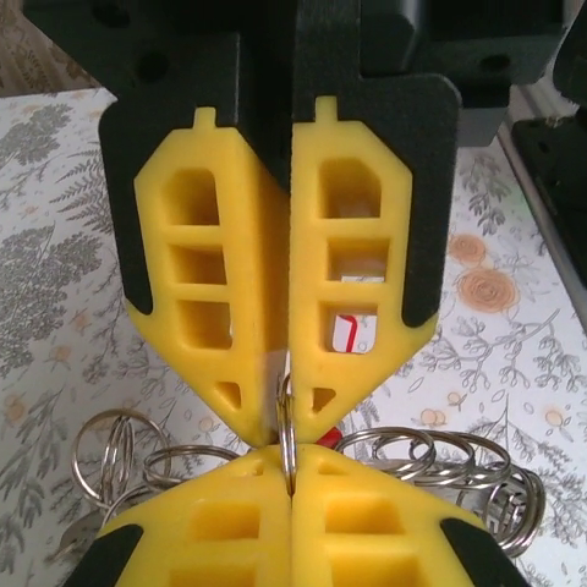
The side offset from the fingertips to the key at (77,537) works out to 11.3 cm left.
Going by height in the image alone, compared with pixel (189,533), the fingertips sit higher.
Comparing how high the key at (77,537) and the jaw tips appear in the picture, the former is lower.
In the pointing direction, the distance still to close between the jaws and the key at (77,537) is 10.3 cm.
